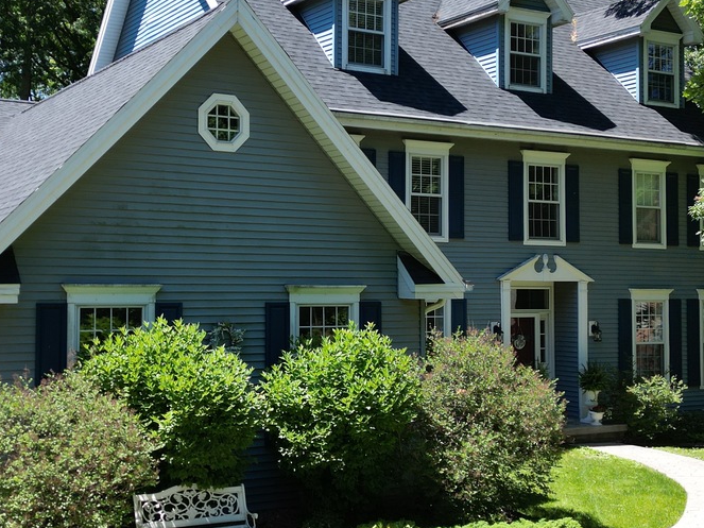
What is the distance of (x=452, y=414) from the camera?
1174 cm

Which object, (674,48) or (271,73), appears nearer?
(271,73)

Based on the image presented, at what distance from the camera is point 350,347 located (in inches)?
440

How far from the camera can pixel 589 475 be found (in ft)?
49.3

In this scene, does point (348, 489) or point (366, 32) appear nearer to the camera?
point (348, 489)

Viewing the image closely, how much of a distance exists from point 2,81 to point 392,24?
85.2 ft

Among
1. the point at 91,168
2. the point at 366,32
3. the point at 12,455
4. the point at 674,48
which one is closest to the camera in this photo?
the point at 12,455

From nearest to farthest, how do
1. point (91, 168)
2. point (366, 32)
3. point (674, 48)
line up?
point (91, 168) < point (366, 32) < point (674, 48)

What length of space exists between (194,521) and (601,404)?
11690mm

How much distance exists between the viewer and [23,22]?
106 ft

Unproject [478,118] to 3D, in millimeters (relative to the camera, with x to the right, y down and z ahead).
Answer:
(2496, -2903, 18393)

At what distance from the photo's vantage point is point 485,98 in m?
19.3

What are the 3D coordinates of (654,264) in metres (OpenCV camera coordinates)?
(6.84, 0.00, 21.25)

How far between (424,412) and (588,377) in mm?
9105

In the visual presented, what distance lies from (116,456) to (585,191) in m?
13.9

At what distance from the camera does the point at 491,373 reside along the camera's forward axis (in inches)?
464

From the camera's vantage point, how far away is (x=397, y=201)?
504 inches

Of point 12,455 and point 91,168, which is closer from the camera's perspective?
point 12,455

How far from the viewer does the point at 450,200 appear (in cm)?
1835

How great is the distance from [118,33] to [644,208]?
1274 cm

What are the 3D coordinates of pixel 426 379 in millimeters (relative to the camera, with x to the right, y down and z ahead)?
(937, 1480, 11809)

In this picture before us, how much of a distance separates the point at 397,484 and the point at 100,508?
14.4 ft

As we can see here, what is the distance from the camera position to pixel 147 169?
1133cm
